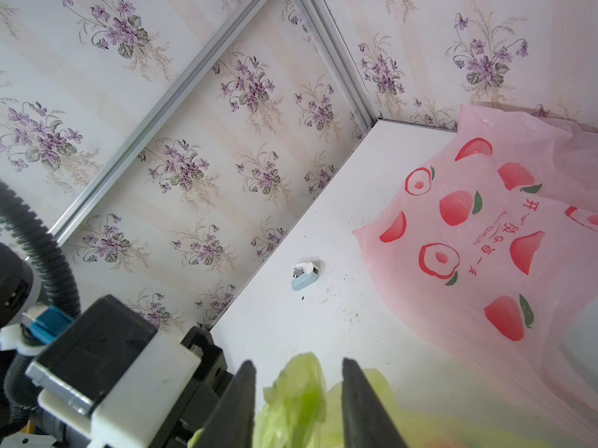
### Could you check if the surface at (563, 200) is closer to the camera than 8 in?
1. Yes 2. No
2.

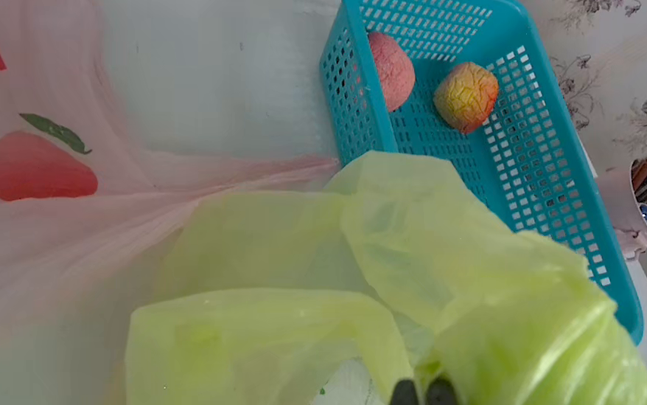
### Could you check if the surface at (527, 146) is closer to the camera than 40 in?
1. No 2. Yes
2.

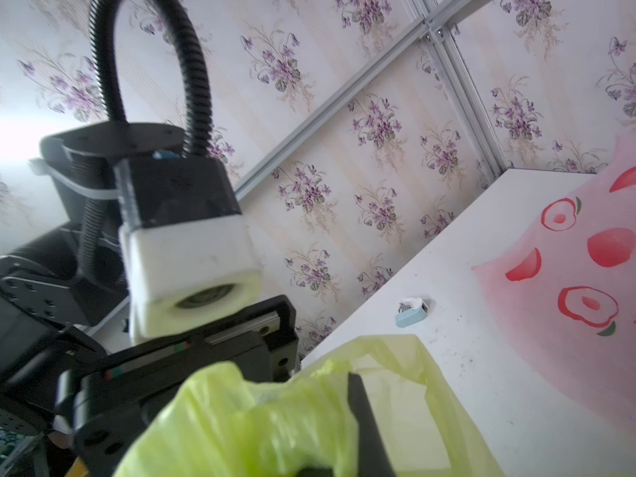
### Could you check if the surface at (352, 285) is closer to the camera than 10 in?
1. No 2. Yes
1.

